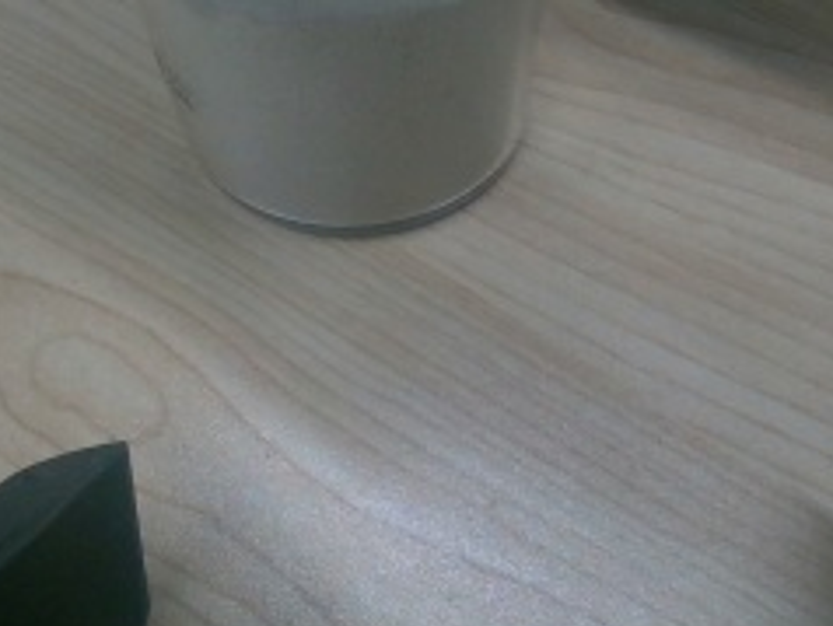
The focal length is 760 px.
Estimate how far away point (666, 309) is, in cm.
9.9
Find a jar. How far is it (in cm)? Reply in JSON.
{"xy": [348, 106], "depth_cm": 8.8}
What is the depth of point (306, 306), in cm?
10.0
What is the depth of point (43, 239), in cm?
10.6
